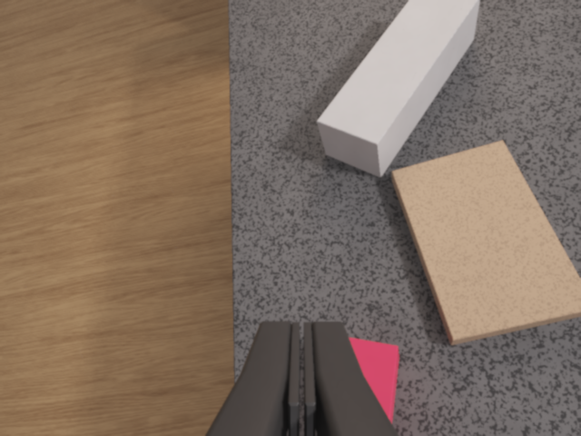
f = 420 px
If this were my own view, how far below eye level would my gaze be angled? 58°.
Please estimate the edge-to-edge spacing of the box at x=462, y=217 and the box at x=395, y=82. 1.4 centimeters.
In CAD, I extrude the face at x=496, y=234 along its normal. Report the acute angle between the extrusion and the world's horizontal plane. 90°.
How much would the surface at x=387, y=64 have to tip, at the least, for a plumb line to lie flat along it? 90°.
